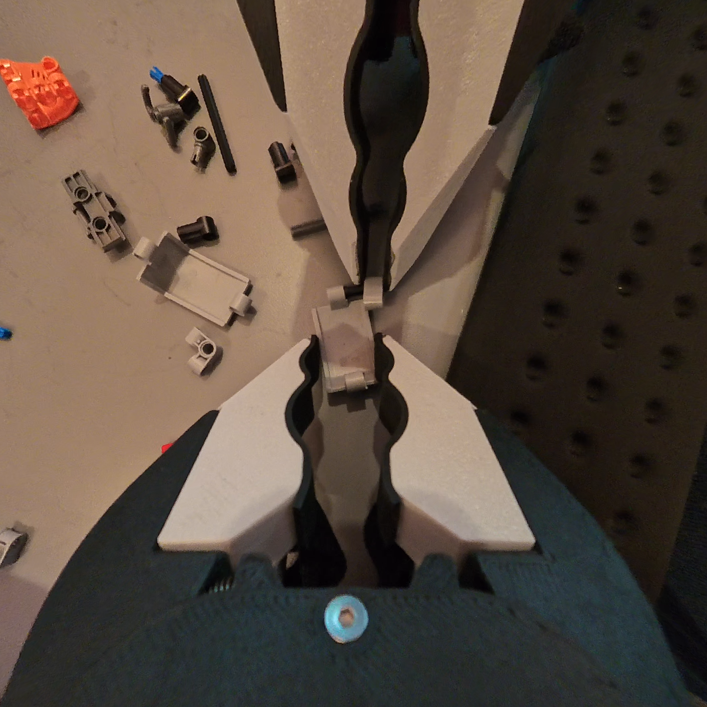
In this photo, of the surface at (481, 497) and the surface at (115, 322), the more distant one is the surface at (115, 322).
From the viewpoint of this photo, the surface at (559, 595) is 5 cm away.
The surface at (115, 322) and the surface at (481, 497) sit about 16 cm from each other.
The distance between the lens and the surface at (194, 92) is 17 cm.
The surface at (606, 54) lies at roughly 15 cm from the camera.
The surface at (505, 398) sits 13 cm from the camera.
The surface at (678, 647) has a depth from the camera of 16 cm.
